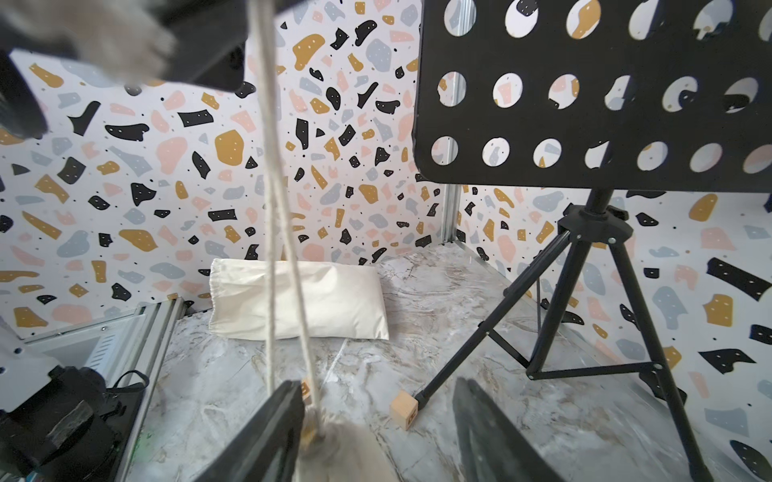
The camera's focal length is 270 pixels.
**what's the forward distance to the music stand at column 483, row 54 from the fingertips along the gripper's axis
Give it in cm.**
Close to 16.9 cm.

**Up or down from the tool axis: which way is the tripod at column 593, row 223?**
For pointing at the tripod at column 593, row 223, the required vertical shift in the gripper's own frame is down.

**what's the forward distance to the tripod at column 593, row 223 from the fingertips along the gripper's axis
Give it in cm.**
Close to 19.9 cm.

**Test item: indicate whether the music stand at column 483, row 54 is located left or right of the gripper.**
That's right.

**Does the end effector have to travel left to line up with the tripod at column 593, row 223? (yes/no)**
no

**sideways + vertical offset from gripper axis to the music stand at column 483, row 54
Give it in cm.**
It's 7.3 cm to the right and 11.3 cm up in the gripper's frame.

